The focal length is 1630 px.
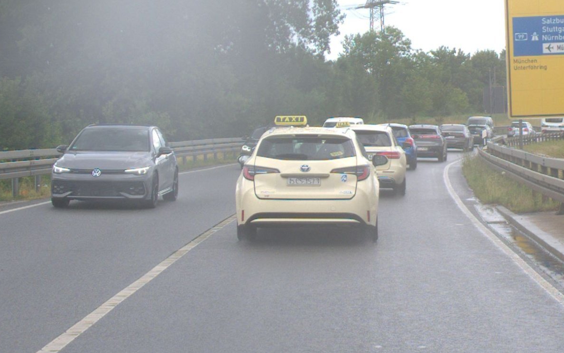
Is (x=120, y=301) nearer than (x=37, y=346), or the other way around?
(x=37, y=346)

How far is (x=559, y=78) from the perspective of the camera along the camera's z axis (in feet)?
177

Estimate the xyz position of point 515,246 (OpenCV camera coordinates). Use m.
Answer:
(2.91, 0.86, 20.17)

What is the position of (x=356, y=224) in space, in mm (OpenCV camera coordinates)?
(878, 555, 19107)

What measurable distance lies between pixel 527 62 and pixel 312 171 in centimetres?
3604

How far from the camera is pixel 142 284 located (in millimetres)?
15250

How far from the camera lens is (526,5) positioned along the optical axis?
54033 millimetres

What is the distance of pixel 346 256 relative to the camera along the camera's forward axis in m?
18.5

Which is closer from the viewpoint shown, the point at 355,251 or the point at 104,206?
the point at 355,251

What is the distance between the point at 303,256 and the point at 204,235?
332 centimetres

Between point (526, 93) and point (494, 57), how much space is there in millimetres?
1641

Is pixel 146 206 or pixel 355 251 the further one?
pixel 146 206

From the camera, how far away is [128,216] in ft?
84.4

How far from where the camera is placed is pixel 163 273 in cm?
1633

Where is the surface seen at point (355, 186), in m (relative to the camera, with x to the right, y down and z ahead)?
(0.87, 0.11, 19.16)

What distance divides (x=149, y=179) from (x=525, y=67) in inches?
1110

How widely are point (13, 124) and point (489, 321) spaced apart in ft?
109

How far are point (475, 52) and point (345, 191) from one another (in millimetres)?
35864

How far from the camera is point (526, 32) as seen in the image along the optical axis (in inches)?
2129

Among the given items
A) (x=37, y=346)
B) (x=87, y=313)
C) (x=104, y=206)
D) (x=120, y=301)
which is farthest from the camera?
(x=104, y=206)

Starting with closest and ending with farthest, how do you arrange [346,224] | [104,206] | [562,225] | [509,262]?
[509,262]
[346,224]
[562,225]
[104,206]

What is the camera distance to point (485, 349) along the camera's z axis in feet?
36.0

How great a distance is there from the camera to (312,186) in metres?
19.2
